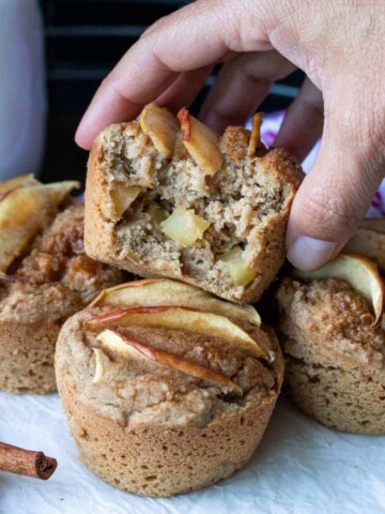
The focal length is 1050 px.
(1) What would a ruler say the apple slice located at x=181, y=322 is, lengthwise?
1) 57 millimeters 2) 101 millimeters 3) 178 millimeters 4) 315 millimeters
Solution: 1)
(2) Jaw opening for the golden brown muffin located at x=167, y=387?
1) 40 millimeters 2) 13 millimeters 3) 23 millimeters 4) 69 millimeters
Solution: 4)
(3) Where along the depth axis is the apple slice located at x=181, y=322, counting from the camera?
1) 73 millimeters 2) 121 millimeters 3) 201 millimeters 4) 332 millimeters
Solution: 4)
